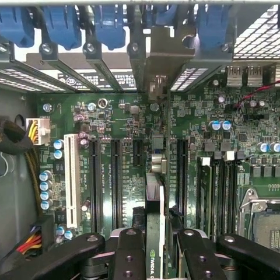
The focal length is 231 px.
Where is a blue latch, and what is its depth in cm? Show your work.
Location: (64, 27)
Edges: (47, 30), (78, 22)
Apparent size = sqrt((78 - 47)^2 + (30 - 22)^2) = 32 px
Real size ≈ 1.3 cm
Depth = focal length * real size / apparent size = 231 * 1.3 / 32 = 9.4 cm
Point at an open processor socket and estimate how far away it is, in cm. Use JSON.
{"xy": [277, 227], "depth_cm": 22.3}
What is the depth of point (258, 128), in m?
0.22
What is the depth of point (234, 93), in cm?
21.2
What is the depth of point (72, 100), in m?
0.21
